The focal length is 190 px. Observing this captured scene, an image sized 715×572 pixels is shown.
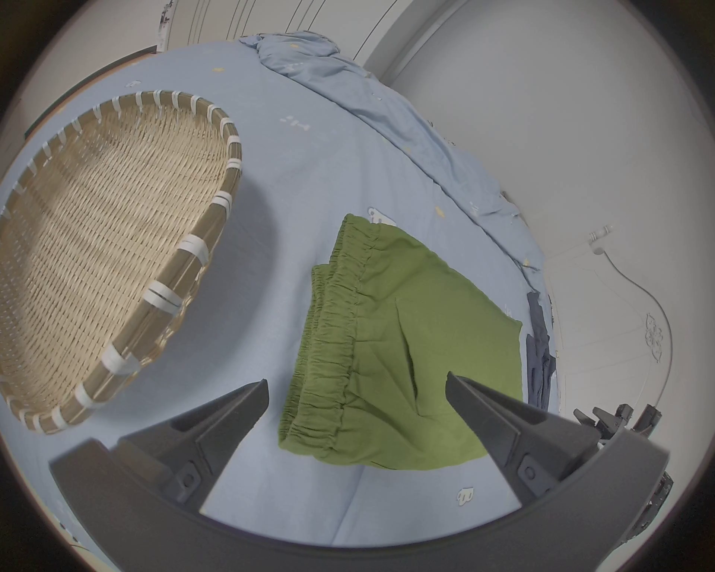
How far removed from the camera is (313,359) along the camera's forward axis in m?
0.12

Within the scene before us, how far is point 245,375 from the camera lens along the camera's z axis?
0.413ft

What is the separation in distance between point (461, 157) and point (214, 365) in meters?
0.77

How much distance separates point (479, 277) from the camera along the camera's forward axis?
1.218 ft

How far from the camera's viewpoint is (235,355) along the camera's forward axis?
12.7 cm

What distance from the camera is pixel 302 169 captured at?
0.732 ft

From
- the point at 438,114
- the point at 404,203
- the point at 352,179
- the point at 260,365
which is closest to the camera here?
the point at 260,365

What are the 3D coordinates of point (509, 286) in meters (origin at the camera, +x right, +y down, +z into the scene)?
(0.450, 0.000, 0.477)

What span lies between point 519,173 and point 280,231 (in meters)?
1.76

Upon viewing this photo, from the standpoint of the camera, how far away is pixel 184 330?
0.11 m

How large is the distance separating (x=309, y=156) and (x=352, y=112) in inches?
10.26

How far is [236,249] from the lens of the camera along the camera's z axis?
153 millimetres

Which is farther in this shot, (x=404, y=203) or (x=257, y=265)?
(x=404, y=203)

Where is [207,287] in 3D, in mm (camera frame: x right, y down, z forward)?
(-120, 1, 132)

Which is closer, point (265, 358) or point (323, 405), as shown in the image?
point (323, 405)

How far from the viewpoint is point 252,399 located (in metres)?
0.07

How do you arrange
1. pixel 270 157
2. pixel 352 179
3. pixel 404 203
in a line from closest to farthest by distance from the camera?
1. pixel 270 157
2. pixel 352 179
3. pixel 404 203

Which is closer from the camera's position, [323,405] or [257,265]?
[323,405]

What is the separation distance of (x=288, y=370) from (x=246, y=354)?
0.04m

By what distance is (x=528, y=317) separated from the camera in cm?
50.9

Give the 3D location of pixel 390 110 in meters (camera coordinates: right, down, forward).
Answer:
(0.086, -0.455, 0.386)

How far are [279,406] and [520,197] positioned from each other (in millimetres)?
1937

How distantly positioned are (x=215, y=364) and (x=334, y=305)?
102mm
